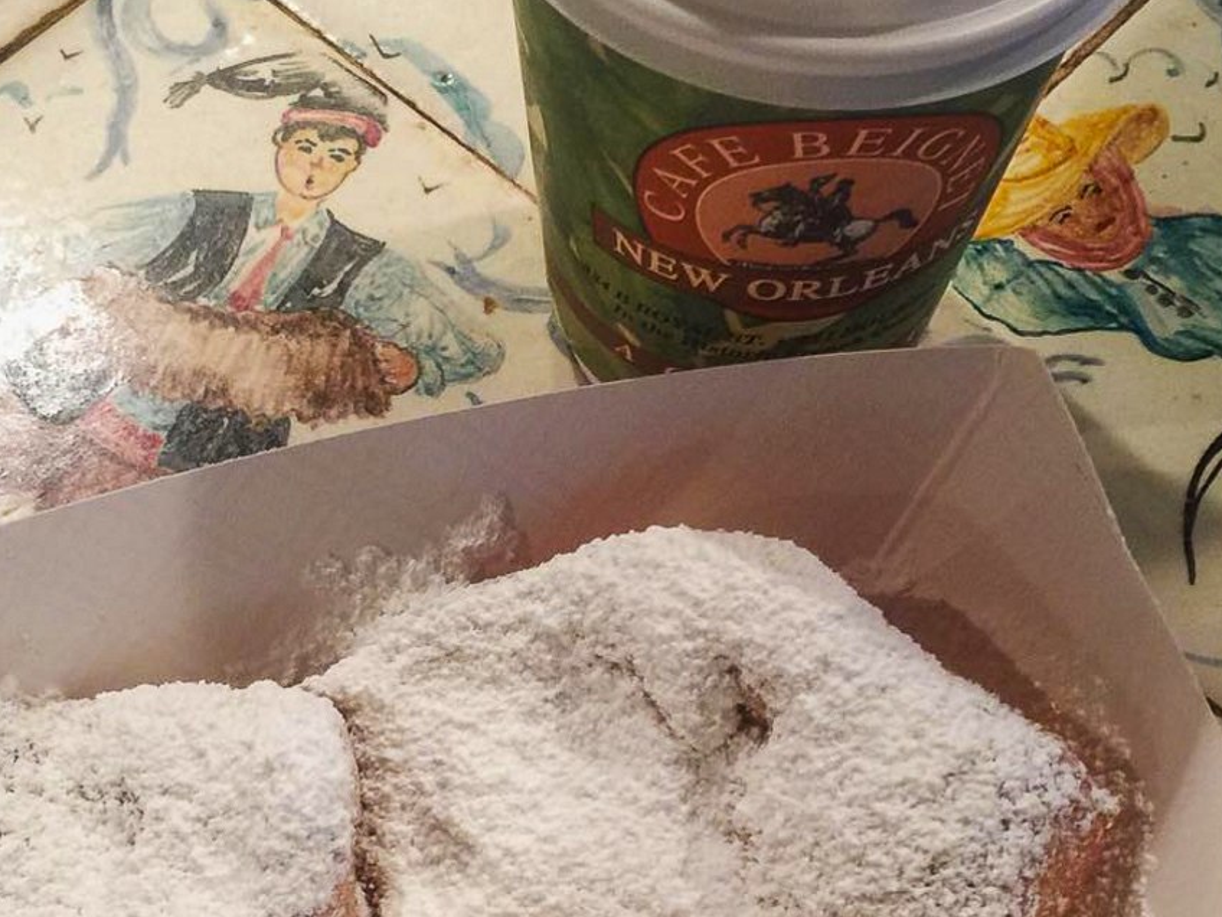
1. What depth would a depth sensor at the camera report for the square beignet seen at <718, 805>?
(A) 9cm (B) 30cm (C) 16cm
(B) 30cm
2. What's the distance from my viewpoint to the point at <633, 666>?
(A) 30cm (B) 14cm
(A) 30cm
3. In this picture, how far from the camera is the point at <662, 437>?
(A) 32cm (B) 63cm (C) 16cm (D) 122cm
(A) 32cm
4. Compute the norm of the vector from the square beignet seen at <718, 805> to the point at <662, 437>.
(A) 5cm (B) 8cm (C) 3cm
(A) 5cm
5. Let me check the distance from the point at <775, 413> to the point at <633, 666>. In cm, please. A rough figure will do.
4cm
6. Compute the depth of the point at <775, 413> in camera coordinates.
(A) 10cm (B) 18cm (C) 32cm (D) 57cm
(C) 32cm
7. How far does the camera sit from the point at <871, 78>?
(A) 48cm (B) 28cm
(B) 28cm
